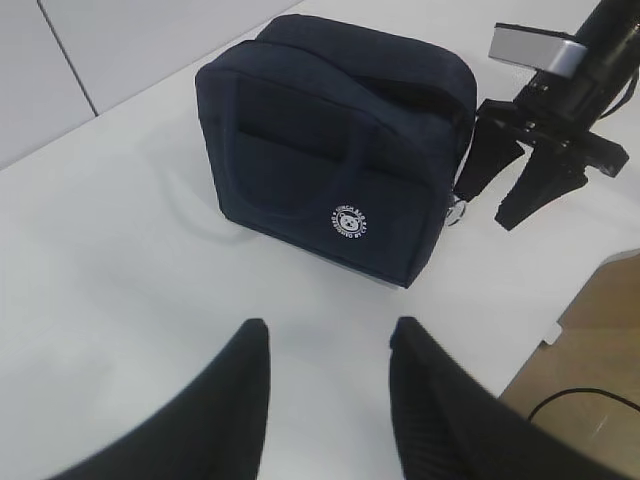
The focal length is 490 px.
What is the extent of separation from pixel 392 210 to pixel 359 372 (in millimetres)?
149

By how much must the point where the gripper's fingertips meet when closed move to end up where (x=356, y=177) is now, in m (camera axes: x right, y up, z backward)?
(0.026, 0.067, -0.255)

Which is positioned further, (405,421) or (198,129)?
(198,129)

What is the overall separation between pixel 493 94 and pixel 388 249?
1.096ft

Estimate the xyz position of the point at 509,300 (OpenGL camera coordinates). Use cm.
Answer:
(18.0, -7.3, -47.1)

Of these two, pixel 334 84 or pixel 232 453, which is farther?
pixel 334 84

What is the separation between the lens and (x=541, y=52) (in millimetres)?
335

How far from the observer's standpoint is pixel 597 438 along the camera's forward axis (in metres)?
1.029

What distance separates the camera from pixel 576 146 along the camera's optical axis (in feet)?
1.116

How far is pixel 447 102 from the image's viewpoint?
1.176 feet

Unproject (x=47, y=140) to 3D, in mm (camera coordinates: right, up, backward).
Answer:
(-332, 102, -605)

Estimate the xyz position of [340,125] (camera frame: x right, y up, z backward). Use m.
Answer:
(0.014, 0.070, -0.348)

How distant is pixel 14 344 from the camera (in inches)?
17.85

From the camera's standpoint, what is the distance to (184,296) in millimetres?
479

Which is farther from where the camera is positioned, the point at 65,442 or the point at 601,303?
the point at 601,303

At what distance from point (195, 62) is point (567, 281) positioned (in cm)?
54.8

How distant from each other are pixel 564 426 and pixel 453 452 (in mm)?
1164

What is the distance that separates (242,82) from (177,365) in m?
0.252

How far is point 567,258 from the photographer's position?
0.497m

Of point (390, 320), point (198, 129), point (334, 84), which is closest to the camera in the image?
point (334, 84)

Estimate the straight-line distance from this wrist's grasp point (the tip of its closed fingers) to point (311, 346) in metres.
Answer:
0.336

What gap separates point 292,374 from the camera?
43.2 cm

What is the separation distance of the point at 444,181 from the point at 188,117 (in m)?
0.390

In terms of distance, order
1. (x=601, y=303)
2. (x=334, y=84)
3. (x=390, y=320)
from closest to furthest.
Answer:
(x=334, y=84) → (x=390, y=320) → (x=601, y=303)

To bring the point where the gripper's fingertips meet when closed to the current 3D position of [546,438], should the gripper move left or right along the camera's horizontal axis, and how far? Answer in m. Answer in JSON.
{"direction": "right", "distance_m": 0.030}

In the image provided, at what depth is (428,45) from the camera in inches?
15.18

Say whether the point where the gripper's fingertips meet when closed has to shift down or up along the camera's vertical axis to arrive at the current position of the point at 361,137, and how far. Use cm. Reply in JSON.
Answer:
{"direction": "up", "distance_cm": 9.3}
